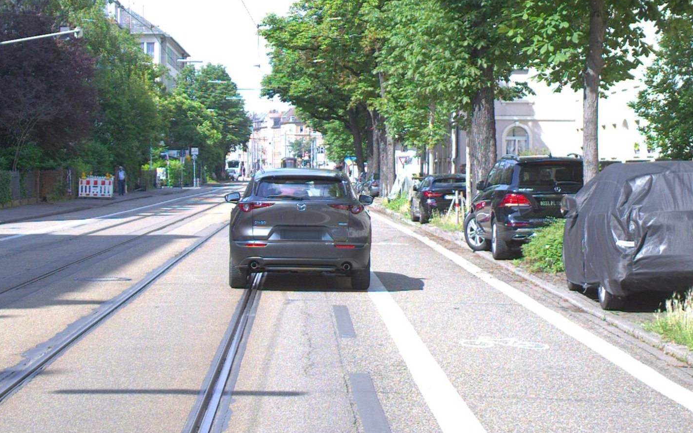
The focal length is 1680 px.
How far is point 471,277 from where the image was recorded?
24.1 m

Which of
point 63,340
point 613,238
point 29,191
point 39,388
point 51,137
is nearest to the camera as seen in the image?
point 39,388

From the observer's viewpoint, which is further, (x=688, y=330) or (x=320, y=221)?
(x=320, y=221)

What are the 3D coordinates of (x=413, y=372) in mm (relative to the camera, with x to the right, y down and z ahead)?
(507, 1177, 12788)

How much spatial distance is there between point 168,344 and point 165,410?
380 centimetres

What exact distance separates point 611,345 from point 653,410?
4.22 m

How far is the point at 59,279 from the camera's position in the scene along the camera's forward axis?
22.5 m

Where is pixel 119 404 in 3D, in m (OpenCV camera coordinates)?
(-1.47, 1.21, 10.86)

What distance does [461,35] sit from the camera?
37.0m

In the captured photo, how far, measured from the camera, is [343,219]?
20.2 metres

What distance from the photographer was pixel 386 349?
1438 centimetres

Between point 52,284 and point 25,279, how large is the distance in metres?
1.32

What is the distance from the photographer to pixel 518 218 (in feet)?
91.3

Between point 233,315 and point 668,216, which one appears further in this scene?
point 668,216

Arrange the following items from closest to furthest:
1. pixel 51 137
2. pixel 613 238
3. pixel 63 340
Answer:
pixel 63 340
pixel 613 238
pixel 51 137

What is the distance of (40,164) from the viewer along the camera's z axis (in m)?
70.9

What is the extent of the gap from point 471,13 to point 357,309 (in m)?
19.5

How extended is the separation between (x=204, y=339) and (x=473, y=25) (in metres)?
22.7

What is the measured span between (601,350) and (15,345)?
5.13 metres

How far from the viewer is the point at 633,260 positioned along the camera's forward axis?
60.5 feet

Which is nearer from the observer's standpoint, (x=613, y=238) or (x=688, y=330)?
(x=688, y=330)

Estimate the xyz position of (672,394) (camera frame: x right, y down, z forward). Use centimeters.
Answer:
(235, 128, 1219)

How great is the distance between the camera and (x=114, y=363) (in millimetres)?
13104
